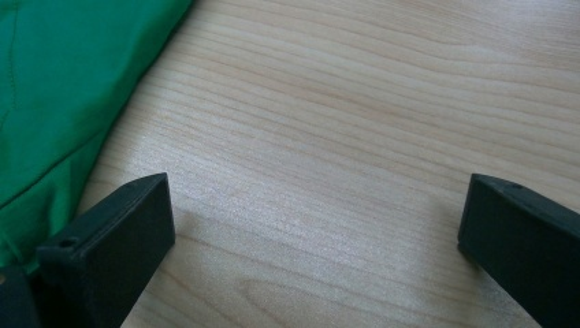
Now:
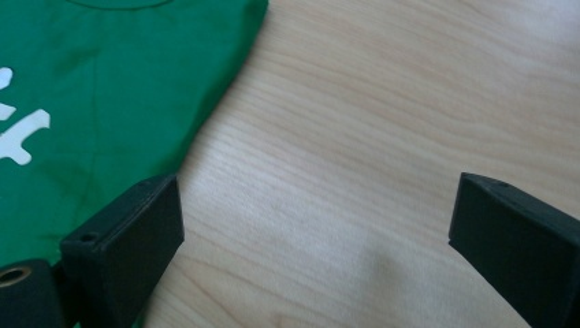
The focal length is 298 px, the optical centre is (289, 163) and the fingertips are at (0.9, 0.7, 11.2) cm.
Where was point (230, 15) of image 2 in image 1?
out of view
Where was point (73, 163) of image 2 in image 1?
out of view
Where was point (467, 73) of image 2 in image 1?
out of view
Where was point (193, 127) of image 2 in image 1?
[131, 71]
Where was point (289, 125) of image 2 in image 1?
[249, 65]
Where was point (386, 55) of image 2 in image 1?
out of view
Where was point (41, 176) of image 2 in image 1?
out of view
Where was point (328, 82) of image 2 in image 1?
[293, 19]
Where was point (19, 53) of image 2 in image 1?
out of view
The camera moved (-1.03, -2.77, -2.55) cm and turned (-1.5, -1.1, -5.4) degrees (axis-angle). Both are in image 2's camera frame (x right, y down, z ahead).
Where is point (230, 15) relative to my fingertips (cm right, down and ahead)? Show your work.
Same point in image 1: out of view, so can't triangulate
Depth ~ 18.2 cm
Right of the camera = (x - centre x) * depth / focal length = (230 - 289) * 18.2 / 298 = -3.6 cm
Down from the camera = (y - centre y) * depth / focal length = (15 - 163) * 18.2 / 298 = -9.0 cm
Offset = (right, down, depth) - fingertips = (-3.6, -9.0, 18.2) - (0.9, 0.7, 11.2) = (-4.5, -9.7, 7.0) cm
Would closing now pinch that exact spot? no
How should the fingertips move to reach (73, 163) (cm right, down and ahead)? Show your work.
Same point in image 1: out of view, so can't triangulate
Depth ~ 13.9 cm
Right of the camera = (x - centre x) * depth / focal length = (73 - 289) * 13.9 / 298 = -10.1 cm
Down from the camera = (y - centre y) * depth / focal length = (163 - 163) * 13.9 / 298 = 0.0 cm
Offset = (right, down, depth) - fingertips = (-10.1, 0.0, 13.9) - (0.9, 0.7, 11.2) = (-11.0, -0.7, 2.7) cm
Would closing now pinch that exact spot? no
